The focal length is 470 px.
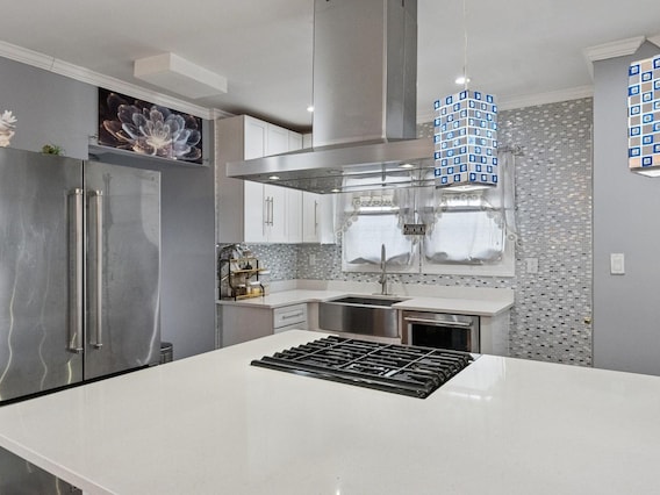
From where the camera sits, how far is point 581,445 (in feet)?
3.68

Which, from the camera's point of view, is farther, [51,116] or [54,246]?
[51,116]

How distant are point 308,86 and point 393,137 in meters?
1.64

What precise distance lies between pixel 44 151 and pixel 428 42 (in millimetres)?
2145

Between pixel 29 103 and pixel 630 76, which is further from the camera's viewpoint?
pixel 29 103

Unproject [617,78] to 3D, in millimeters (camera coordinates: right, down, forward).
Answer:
(1610, -946, 2609)

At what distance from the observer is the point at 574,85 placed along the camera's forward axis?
3.35 m

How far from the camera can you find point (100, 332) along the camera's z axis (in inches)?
101

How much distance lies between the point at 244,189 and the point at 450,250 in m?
1.79

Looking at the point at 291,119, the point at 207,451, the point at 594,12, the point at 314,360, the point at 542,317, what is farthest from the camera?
the point at 291,119

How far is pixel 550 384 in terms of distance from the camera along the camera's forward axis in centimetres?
162

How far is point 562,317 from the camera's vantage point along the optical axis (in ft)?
11.4

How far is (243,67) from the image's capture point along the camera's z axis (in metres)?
3.09

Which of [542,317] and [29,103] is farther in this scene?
[542,317]

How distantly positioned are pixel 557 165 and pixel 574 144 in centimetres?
19

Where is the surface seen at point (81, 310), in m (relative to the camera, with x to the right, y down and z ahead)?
(-1.28, 0.33, 2.49)

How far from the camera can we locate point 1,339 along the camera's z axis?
2.19 m

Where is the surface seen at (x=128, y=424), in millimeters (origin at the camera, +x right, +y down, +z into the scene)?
(-547, 481, 1306)

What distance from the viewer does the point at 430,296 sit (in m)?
4.08

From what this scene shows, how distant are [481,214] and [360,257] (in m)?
1.20

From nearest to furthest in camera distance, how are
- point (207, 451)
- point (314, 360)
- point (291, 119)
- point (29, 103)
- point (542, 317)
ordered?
point (207, 451) → point (314, 360) → point (29, 103) → point (542, 317) → point (291, 119)

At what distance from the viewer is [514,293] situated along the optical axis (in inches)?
145

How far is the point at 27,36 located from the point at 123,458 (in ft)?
8.25
